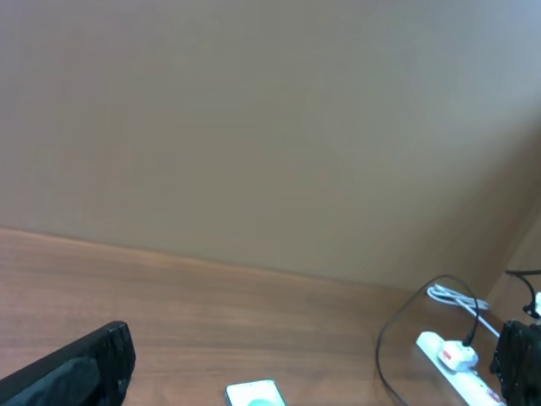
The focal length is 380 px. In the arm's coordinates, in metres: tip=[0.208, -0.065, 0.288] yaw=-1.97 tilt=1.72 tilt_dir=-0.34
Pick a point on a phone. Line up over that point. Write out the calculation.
Phone: at (254, 397)
Where the gripper would land: below the picture
Gap right in the picture ≈ 0.043 m
Gap up in the picture ≈ 0.280 m
Picture right, in the arm's axes = (cos(yaw), sin(yaw)) = (cos(-1.97), sin(-1.97)) = (-0.389, -0.921)
Picture up, in the arm's axes = (-sin(yaw), cos(yaw)) = (0.921, -0.389)
Move = gap right * picture right + gap up * picture up = 0.043 * (-0.389, -0.921) + 0.280 * (0.921, -0.389) = (0.241, -0.149) m
New position = tip + move = (0.208, -0.065) + (0.241, -0.149) = (0.449, -0.214) m
Distance to move = sqrt(0.241^2 + (-0.149)^2) = 0.283 m
Lined up already (within 0.02 m)? 0.283 >= 0.02, so no
